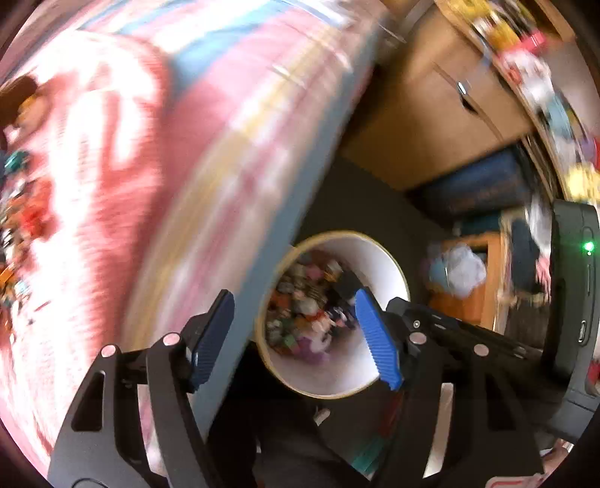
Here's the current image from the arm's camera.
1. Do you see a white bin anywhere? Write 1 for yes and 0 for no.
1
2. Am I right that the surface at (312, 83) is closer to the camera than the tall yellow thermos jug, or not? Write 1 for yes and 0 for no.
not in view
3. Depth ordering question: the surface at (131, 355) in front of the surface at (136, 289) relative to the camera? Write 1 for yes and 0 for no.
1
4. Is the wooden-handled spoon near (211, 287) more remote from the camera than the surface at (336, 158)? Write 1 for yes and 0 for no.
not found
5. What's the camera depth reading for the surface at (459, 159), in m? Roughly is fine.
around 0.63 metres
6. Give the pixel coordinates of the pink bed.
(150, 188)
